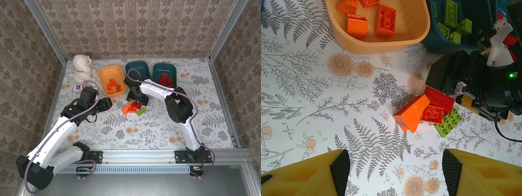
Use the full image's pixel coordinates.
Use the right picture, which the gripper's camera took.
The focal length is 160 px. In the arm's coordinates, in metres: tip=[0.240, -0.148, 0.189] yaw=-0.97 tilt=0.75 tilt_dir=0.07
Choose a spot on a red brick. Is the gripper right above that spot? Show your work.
Red brick: pixel (439, 99)
Spot straight below the gripper: (348, 138)
Gap right in the picture ~ 0.168 m
Gap up in the picture ~ 0.069 m
Picture right, in the arm's axes = (cos(yaw), sin(yaw)) = (cos(-0.97), sin(-0.97)) = (0.565, -0.825)
Picture up, in the arm's axes = (-sin(yaw), cos(yaw)) = (0.825, 0.565)
Move = gap right * picture right + gap up * picture up = 0.168 * (0.565, -0.825) + 0.069 * (0.825, 0.565) = (0.152, -0.100) m
New position = tip + move = (0.240, -0.148) + (0.152, -0.100) = (0.392, -0.248) m
Distance to move = sqrt(0.152**2 + (-0.100)**2) = 0.182 m
Lined up (within 0.02 m)? 0.182 >= 0.02, so no
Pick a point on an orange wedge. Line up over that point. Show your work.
Orange wedge: pixel (412, 113)
Spot straight below the gripper: (348, 138)
Gap right in the picture ~ 0.099 m
Gap up in the picture ~ 0.040 m
Picture right, in the arm's axes = (cos(yaw), sin(yaw)) = (cos(-0.97), sin(-0.97)) = (0.565, -0.825)
Picture up, in the arm's axes = (-sin(yaw), cos(yaw)) = (0.825, 0.565)
Move = gap right * picture right + gap up * picture up = 0.099 * (0.565, -0.825) + 0.040 * (0.825, 0.565) = (0.089, -0.059) m
New position = tip + move = (0.240, -0.148) + (0.089, -0.059) = (0.329, -0.207) m
Distance to move = sqrt(0.089**2 + (-0.059)**2) = 0.107 m
Already lined up (within 0.02 m)? 0.107 >= 0.02, so no
